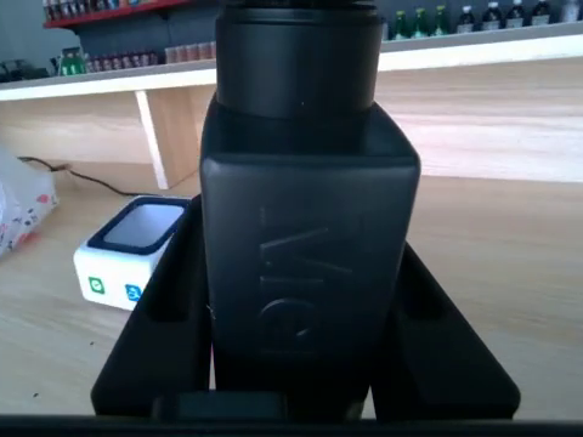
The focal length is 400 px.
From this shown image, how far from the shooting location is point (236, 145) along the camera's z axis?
0.065 m

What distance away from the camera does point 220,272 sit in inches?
2.82

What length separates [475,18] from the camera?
1684mm

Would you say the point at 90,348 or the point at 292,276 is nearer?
the point at 292,276

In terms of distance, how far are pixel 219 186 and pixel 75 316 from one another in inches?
14.93

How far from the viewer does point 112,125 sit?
0.744m

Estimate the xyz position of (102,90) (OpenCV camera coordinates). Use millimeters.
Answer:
(-294, -200, 593)

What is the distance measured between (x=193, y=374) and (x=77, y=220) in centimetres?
57.3

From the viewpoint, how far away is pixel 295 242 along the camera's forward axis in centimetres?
6.9

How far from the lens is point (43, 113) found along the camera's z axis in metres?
0.801

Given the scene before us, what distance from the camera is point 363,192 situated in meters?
0.066

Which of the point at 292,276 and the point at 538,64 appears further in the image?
the point at 538,64

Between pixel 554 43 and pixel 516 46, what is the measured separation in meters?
0.027

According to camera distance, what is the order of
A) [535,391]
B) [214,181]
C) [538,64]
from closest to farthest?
1. [214,181]
2. [535,391]
3. [538,64]

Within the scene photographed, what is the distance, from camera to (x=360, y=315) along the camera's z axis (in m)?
0.079

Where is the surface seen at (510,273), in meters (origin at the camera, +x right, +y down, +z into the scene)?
(0.198, 0.050, 0.379)

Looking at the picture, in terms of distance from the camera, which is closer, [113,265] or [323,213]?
[323,213]

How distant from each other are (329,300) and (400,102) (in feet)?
1.683

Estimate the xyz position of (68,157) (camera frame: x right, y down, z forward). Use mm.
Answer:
(-499, -138, 845)

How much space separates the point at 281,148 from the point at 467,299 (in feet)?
1.100

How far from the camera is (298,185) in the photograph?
0.064m

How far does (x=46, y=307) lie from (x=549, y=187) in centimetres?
59.1

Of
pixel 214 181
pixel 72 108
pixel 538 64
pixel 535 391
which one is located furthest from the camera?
pixel 72 108
